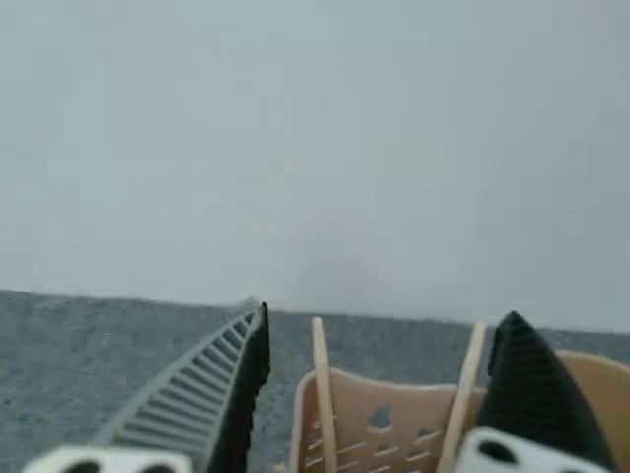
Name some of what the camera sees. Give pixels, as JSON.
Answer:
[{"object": "basket", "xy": [394, 418]}]

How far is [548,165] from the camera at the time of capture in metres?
0.377

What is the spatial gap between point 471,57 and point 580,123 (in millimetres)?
109

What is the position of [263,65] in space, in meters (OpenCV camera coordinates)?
(-0.031, -0.122, 0.321)

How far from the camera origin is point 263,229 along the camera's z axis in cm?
40.4

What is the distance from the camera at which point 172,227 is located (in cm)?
39.5

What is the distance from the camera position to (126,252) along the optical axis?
1.335ft

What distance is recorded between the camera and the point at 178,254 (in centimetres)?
40.9

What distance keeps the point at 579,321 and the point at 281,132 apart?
0.358 meters

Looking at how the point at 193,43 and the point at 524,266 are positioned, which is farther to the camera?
the point at 524,266

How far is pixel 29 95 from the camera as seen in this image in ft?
1.066

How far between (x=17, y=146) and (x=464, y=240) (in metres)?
0.388

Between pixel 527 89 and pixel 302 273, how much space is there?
0.785ft

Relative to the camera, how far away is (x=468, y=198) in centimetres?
39.7

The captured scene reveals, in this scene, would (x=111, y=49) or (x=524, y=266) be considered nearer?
(x=111, y=49)

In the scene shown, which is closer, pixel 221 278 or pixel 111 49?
pixel 111 49

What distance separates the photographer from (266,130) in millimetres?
354

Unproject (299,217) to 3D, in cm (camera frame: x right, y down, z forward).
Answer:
(-0.6, -1.6, 40.6)
